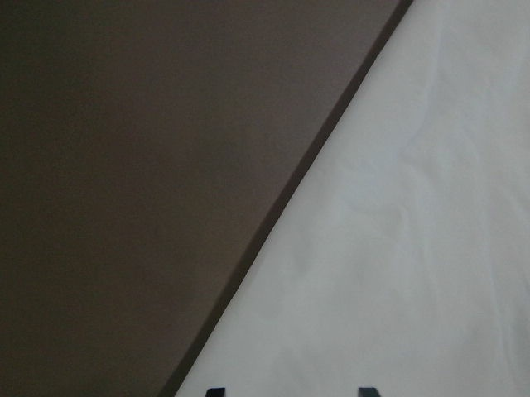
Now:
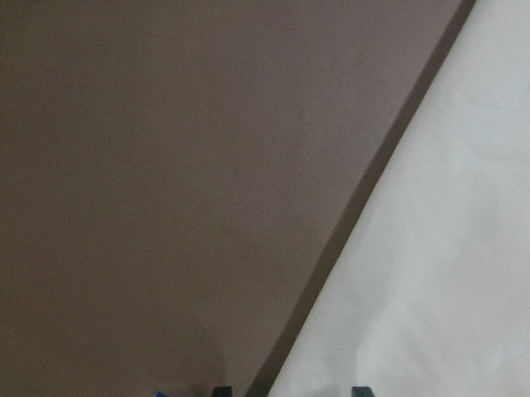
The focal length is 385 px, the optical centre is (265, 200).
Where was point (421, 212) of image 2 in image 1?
[305, 256]
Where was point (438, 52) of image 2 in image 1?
[326, 126]
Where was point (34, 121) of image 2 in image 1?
out of view
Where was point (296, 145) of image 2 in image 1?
[204, 202]
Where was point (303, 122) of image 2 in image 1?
[211, 183]
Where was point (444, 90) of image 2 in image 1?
[329, 157]
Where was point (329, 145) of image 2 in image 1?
[232, 201]
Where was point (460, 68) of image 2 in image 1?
[343, 139]
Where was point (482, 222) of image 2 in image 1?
[354, 262]
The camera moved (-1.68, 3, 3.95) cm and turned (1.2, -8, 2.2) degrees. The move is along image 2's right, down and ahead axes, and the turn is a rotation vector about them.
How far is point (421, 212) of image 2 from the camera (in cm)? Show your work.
Same point in image 1: (305, 256)
Lens distortion: small
With the camera's turn undone = (305, 256) rotated by (-1.2, 8, -2.2) degrees = (363, 263)
Disparity in x = 363 - 421 = -58 px
Pixels from centre = 363 - 265 = 98 px
Depth = (focal length * move right - pixels from centre * move ahead) / disparity = (385 * (-1.68) - 98 * 3.95) / (-58) = (-646.8 - 387.1) / (-58) = -1033.9 / (-58) = 17.8 cm
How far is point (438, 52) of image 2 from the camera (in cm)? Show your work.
Same point in image 1: (326, 126)
Lens distortion: small
With the camera's turn undone = (326, 126) rotated by (-1.2, 8, -2.2) degrees = (379, 129)
Disparity in y = 129 - 52 = 77 px
Pixels from centre = 129 - 200 = -71 px
Depth = (focal length * move down - pixels from centre * move ahead) / disparity = (385 * 3 - (-71) * 3.95) / 77 = (1155 - (-280.45)) / 77 = 1435.45 / 77 = 18.6 cm
